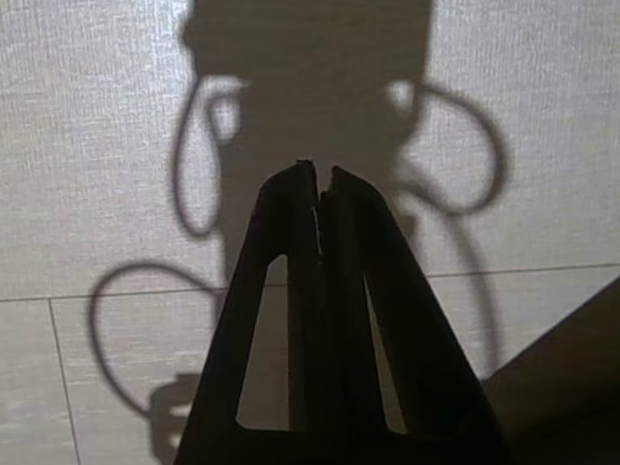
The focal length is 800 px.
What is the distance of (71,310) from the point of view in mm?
486

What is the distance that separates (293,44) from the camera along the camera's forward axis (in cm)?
43.6

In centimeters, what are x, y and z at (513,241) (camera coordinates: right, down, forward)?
(11.9, 0.4, 48.5)

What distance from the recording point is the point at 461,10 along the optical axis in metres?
0.435

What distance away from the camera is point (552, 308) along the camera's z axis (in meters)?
0.502

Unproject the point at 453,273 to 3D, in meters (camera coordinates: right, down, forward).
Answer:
(0.085, 0.024, 0.490)

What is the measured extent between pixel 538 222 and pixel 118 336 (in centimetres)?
26.5

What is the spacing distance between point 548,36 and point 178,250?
0.242 m

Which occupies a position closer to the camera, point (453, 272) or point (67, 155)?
point (67, 155)

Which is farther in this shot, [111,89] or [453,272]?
[453,272]

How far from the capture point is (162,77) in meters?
0.438

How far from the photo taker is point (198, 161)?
0.457 meters

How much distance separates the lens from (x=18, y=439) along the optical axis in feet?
1.702

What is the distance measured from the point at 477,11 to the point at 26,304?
12.46 inches

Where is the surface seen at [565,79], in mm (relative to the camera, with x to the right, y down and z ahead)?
(140, -85, 452)

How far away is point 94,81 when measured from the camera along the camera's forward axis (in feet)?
1.433

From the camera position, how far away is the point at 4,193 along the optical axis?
45.7cm

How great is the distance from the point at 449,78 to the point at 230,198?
0.464ft

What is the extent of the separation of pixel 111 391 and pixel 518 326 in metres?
0.261

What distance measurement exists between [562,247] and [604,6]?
139 millimetres
